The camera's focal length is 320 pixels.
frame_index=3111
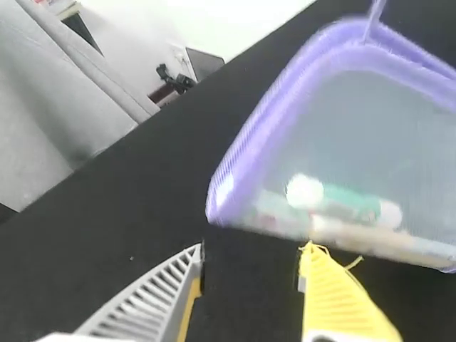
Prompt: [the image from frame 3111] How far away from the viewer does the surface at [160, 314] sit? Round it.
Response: 9 centimetres

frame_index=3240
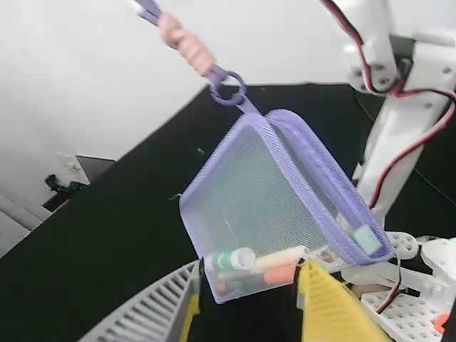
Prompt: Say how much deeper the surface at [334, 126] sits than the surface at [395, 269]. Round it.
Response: 25 centimetres

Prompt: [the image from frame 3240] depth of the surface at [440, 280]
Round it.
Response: 32 centimetres

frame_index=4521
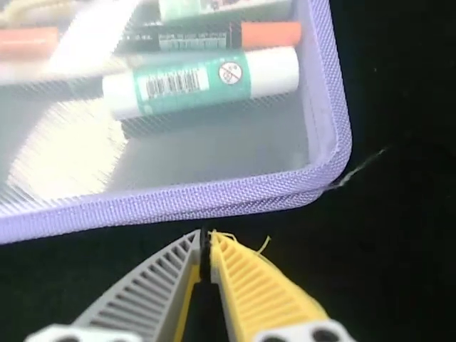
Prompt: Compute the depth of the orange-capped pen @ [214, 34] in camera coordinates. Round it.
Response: 22 centimetres

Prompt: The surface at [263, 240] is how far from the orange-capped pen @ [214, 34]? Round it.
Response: 14 centimetres

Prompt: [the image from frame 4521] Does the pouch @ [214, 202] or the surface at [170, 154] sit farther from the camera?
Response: the surface at [170, 154]

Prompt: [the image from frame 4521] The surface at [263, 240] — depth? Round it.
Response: 19 centimetres

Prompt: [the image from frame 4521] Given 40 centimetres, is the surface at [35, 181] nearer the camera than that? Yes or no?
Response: yes

